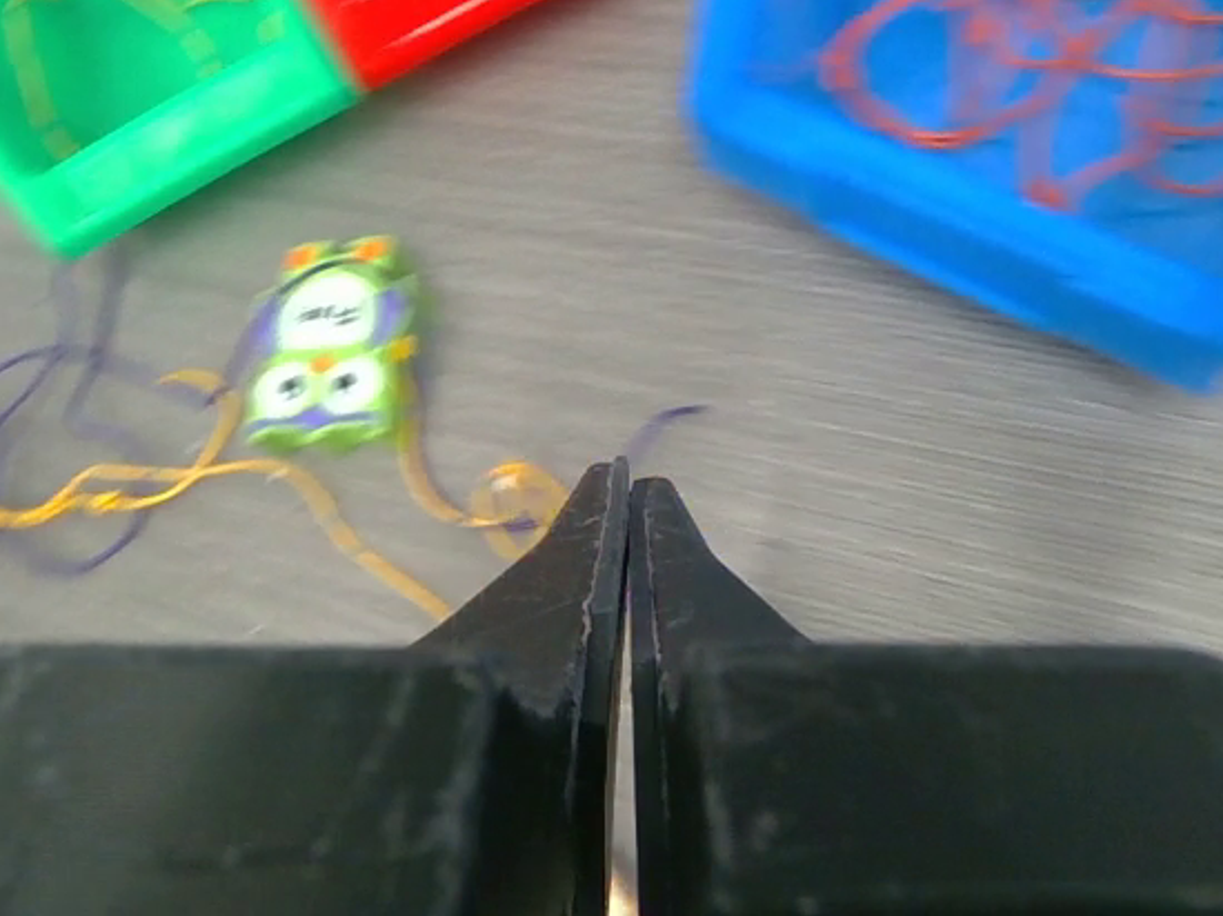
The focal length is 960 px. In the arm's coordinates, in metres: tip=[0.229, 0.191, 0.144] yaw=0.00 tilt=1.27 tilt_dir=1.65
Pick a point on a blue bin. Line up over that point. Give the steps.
Blue bin: at (1148, 272)
Going straight down, the gripper lands at: (750, 619)
Offset right in the picture ≈ 0.103 m
Offset up in the picture ≈ 0.067 m
Picture right, in the arm's axes = (cos(yaw), sin(yaw)) = (cos(0.00), sin(0.00)) = (1.000, 0.000)
Picture up, in the arm's axes = (-sin(yaw), cos(yaw)) = (0.000, 1.000)
Move = offset right · picture right + offset up · picture up = 0.103 · (1.000, 0.000) + 0.067 · (0.000, 1.000) = (0.103, 0.067) m
Target = tip + move = (0.229, 0.191) + (0.103, 0.067) = (0.332, 0.258) m
Distance to move = √(0.103² + 0.067²) = 0.123 m
Already lined up (within 0.02 m)? 0.123 ≥ 0.02, so no
